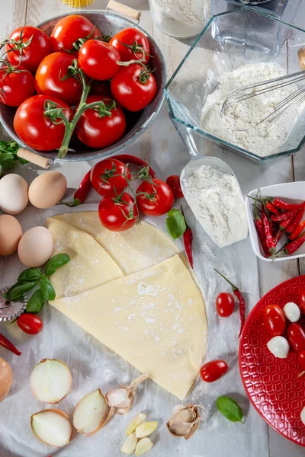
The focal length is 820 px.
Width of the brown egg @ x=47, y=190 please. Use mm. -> 44 millimetres, roughly.
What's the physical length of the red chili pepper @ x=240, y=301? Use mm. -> My estimate is 97 millimetres.
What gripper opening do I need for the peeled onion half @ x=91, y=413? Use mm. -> I'd say 46 millimetres.
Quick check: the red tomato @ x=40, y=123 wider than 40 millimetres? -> Yes.
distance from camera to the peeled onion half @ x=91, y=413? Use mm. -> The depth is 1073 millimetres.
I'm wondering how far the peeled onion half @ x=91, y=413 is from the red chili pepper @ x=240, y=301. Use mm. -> It's about 251 millimetres.
